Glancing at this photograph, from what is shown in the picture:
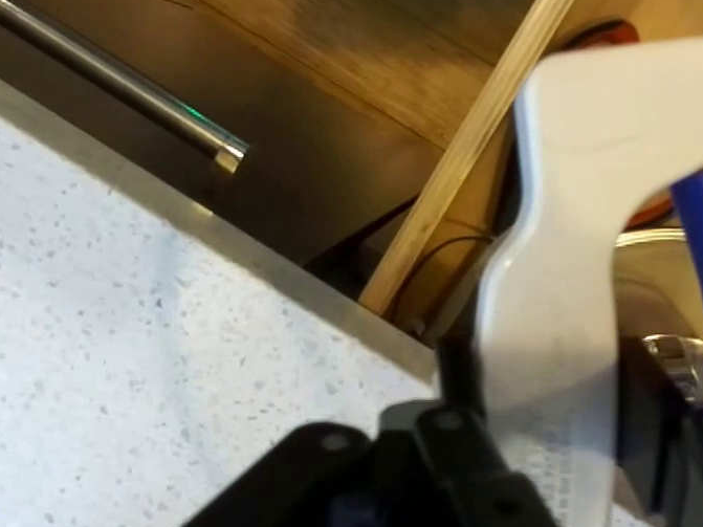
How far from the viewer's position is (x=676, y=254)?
38.6 cm

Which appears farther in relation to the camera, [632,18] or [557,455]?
[632,18]

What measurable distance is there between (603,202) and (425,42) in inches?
40.44

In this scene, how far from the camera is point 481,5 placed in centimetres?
110.9

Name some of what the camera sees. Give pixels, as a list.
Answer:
- glass pot lid [659,288]

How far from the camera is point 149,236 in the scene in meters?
0.264

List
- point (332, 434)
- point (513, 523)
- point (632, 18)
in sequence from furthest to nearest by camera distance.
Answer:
point (632, 18) → point (332, 434) → point (513, 523)

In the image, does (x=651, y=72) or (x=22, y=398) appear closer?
(x=651, y=72)

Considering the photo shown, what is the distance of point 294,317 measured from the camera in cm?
25.8

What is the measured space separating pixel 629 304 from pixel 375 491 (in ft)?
1.001

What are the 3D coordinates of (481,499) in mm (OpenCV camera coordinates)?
(17, 30, 97)

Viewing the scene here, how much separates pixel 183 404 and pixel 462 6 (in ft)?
3.160

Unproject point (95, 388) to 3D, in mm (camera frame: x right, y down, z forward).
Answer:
(-91, 45, 279)

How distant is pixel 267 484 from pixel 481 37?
3.563ft

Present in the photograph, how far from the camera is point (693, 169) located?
0.153m

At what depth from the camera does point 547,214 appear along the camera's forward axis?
0.152m

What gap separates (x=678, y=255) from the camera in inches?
15.22

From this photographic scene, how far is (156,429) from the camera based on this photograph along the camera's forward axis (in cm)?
27.7
